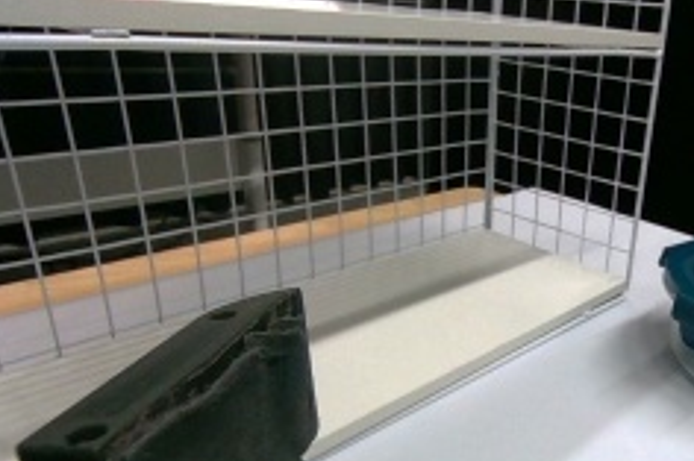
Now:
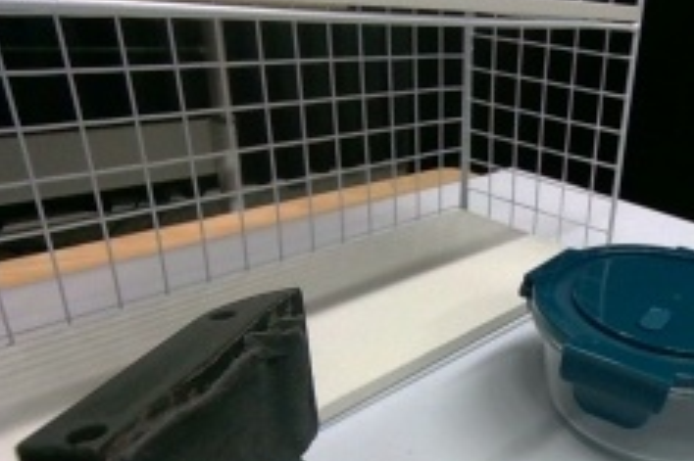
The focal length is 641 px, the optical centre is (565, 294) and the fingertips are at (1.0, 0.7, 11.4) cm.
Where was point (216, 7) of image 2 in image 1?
[259, 42]
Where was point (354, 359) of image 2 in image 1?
[387, 373]
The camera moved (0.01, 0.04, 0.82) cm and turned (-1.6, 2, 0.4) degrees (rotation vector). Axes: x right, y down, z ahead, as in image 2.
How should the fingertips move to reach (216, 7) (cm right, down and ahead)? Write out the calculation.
Same point in image 1: (259, 42)
Lens distortion: small
Without the rotation = (259, 42) rotated by (1.6, -2, -0.4) degrees = (225, 19)
Disparity in y = 19 - 7 = 12 px
Pixels from centre = 19 - 294 = -275 px
Depth = (focal length * move down - pixels from centre * move ahead) / disparity = (641 * 0.04 - (-275) * 0.82) / 12 = (25.64 - (-225.5)) / 12 = 251.14 / 12 = 20.9 cm
Right of the camera ≈ -11.5 cm
Down from the camera ≈ -9.5 cm
From the fingertips = (right, down, depth) - fingertips = (-11.5, -9.5, 20.9) - (1.0, 0.7, 11.4) = (-12.5, -10.2, 9.5) cm
Would closing now pinch that exact spot? no
